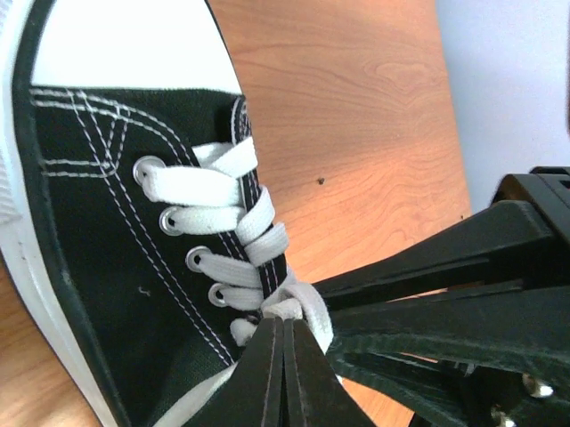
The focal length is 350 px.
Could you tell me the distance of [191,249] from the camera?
113 mm

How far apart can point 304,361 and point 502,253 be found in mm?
67

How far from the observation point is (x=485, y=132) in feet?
1.957

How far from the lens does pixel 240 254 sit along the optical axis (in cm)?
11.7

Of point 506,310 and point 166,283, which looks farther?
point 166,283

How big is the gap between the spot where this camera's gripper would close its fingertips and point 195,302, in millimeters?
36

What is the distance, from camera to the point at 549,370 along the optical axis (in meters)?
0.076

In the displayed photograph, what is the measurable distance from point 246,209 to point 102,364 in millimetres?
61

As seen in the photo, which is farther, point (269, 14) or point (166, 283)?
point (269, 14)

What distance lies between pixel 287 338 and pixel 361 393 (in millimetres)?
211

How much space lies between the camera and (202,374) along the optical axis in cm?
11.7

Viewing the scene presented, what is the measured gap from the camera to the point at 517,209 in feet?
0.338

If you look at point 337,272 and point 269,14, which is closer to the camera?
point 269,14

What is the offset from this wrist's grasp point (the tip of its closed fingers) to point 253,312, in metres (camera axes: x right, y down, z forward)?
(-0.011, 0.000, 0.027)

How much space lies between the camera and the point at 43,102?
0.285 ft

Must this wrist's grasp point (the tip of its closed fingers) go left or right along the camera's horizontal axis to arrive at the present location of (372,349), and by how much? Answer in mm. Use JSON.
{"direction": "right", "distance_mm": 24}

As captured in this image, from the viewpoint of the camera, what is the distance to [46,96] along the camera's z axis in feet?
0.286

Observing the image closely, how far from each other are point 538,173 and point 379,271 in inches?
2.79

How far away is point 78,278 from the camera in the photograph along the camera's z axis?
9.3 cm

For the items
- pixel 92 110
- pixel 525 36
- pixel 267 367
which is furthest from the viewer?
pixel 525 36

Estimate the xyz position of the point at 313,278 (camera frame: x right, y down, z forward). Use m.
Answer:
(0.021, 0.041, 0.223)

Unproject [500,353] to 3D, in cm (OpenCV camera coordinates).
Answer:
(5.0, 3.2, 7.9)

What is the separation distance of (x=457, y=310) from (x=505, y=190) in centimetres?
5.8

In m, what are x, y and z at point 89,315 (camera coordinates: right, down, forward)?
(-0.052, 0.027, 0.094)

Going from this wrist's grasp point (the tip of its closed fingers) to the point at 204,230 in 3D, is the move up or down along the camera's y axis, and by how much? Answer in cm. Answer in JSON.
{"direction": "up", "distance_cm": 2.9}

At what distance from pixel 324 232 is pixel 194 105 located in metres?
0.148

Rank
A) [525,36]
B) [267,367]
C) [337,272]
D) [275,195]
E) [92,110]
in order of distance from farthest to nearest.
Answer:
[525,36], [337,272], [275,195], [92,110], [267,367]
